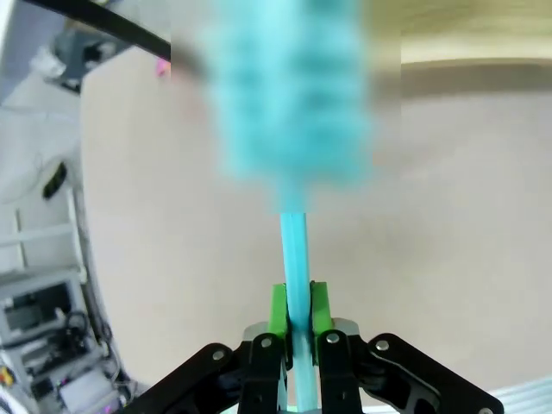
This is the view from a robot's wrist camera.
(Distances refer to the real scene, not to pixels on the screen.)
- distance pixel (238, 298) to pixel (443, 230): 28.1 centimeters.
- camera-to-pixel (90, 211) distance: 49.9 centimeters.
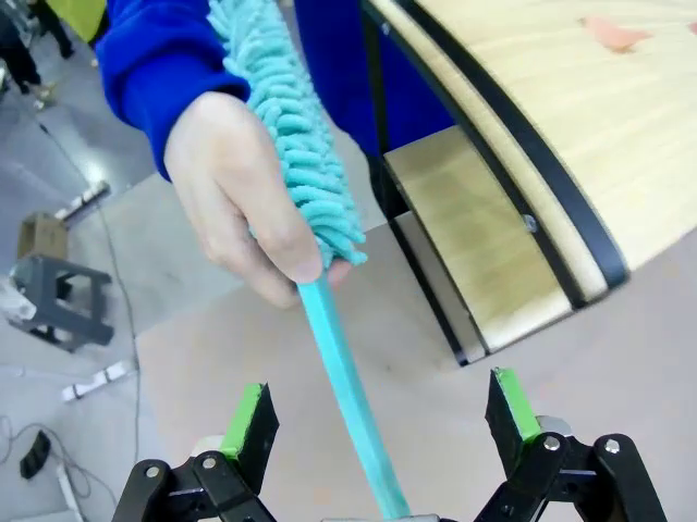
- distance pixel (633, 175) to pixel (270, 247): 15.9 centimeters.
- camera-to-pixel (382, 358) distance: 45.9 centimeters.
